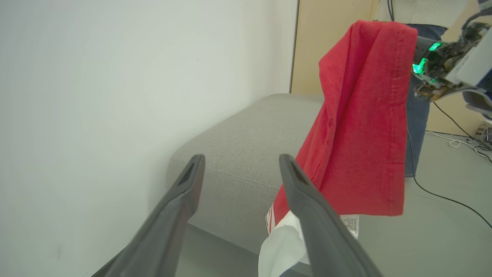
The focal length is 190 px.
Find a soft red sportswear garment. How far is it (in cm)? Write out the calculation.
Position in the image: (351, 156)
Opposite edges: (347, 213), (362, 21)
Size in the image = √((362 - 347)² + (213 - 21)²) = 193 px
Physical size ≈ 23.3 cm
Depth = focal length × physical size / size in the image = 190 × 23.3 / 193 = 22.9 cm
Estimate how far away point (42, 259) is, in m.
0.394
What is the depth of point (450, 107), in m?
1.334
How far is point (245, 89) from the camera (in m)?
1.093
